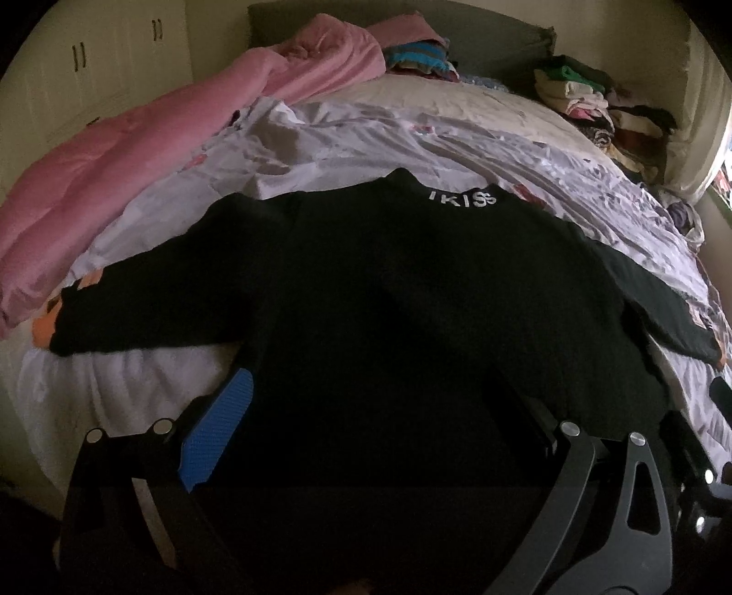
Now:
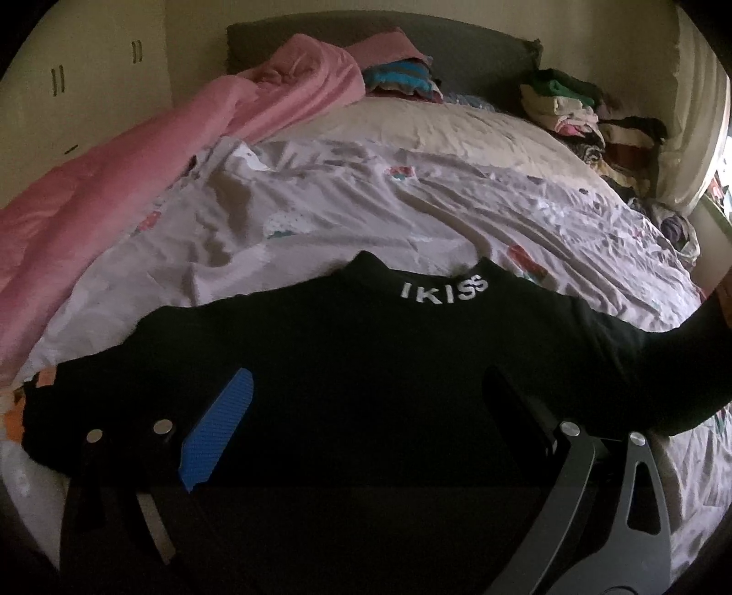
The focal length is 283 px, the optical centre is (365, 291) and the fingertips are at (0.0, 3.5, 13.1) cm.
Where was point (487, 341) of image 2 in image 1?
[497, 232]
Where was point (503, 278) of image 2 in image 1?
[509, 197]
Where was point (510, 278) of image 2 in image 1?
[515, 198]
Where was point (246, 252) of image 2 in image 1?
[302, 167]
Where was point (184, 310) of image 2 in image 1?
[253, 199]
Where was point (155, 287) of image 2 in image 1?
[214, 195]
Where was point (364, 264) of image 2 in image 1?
[400, 175]
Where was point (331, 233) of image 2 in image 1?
[372, 158]
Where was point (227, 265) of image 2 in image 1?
[287, 174]
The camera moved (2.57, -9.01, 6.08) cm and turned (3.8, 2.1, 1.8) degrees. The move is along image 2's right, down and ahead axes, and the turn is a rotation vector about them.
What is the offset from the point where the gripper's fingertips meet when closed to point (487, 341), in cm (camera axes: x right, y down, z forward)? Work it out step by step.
Match in image 1: (497, 232)
Lens distortion: too large to triangulate
Depth by eye: about 21.7 cm
Right of the camera: about 10.1 cm
Down from the camera: about 4.1 cm
From the fingertips = (right, down, depth) - fingertips = (10.1, 4.1, 21.7) - (0.0, 3.5, 13.1) = (10.1, 0.6, 8.6) cm
Between the fingers? no
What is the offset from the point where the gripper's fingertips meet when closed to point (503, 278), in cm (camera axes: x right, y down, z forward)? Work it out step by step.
Match in image 1: (509, 197)
Lens distortion: too large to triangulate
Depth by eye: about 26.4 cm
Right of the camera: about 14.1 cm
Down from the camera: about -1.4 cm
From the fingertips = (right, down, depth) - fingertips = (14.1, -1.4, 26.4) - (0.0, 3.5, 13.1) = (14.1, -4.9, 13.3) cm
Between the fingers? no
